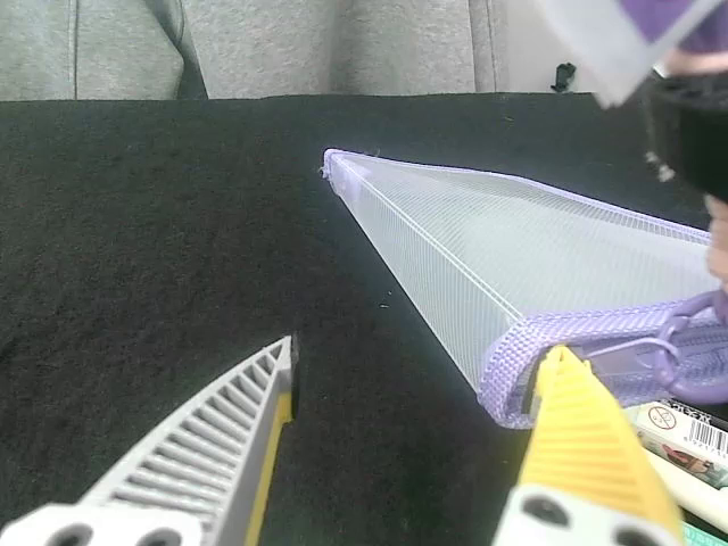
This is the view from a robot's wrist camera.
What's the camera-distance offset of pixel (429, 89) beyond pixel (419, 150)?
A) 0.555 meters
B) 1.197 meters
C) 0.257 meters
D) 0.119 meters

C)

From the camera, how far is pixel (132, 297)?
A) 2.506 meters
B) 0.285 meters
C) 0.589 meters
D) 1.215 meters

B)

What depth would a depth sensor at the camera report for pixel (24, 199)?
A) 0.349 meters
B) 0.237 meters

A)

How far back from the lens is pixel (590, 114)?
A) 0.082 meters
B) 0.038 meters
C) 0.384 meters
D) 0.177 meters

C)

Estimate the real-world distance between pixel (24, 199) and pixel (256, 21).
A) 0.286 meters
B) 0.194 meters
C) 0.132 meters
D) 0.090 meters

A)

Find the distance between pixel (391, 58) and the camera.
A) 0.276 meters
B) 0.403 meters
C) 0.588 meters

C)

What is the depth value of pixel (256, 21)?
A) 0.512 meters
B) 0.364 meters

A)

